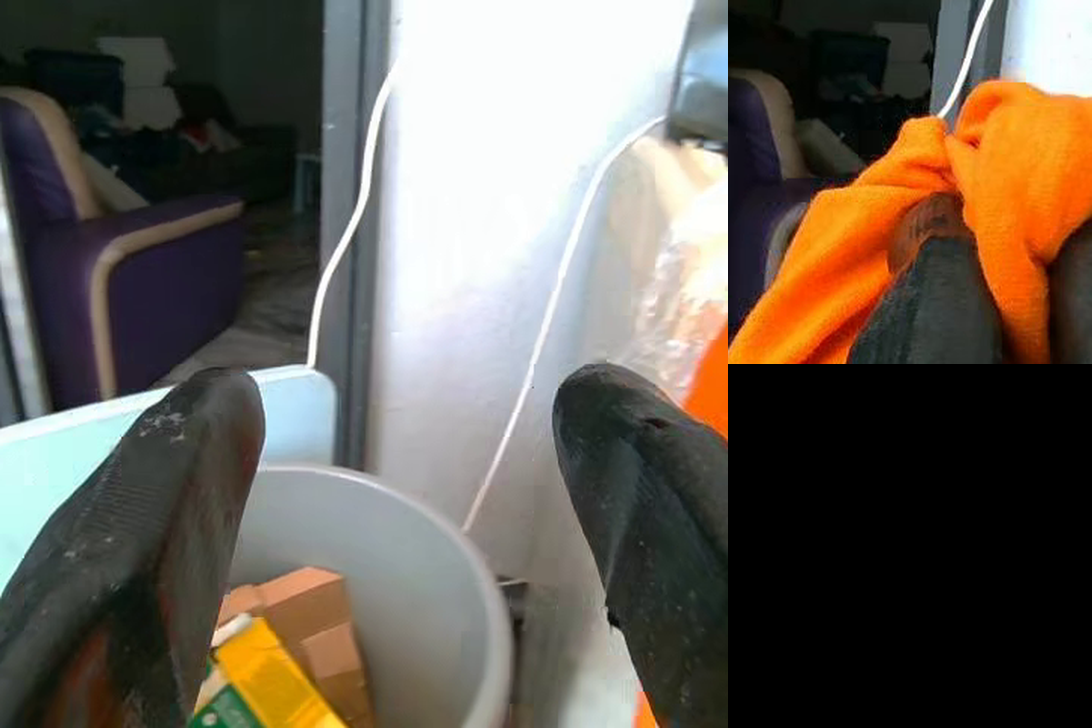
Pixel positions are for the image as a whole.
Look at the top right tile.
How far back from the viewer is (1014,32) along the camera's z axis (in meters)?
0.887

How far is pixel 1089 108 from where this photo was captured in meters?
0.081

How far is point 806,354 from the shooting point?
0.325 ft

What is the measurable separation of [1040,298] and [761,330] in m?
0.053

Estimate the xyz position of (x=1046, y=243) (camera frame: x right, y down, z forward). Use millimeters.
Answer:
(16, 7, 69)

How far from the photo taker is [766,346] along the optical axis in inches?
4.01

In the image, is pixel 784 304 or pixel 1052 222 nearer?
pixel 1052 222

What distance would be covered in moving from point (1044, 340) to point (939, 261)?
15mm

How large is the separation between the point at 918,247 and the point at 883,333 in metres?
0.017

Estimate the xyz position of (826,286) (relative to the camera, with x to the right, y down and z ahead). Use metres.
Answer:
(-0.014, 0.017, 0.103)

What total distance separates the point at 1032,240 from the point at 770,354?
0.174ft

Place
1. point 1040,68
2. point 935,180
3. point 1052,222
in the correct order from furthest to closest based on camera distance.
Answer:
point 1040,68, point 935,180, point 1052,222

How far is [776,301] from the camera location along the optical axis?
103 mm

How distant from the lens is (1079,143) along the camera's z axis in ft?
0.237

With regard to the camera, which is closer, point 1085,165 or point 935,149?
point 1085,165

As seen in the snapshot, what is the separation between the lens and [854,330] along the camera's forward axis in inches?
3.88

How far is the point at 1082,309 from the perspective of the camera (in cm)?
6.3

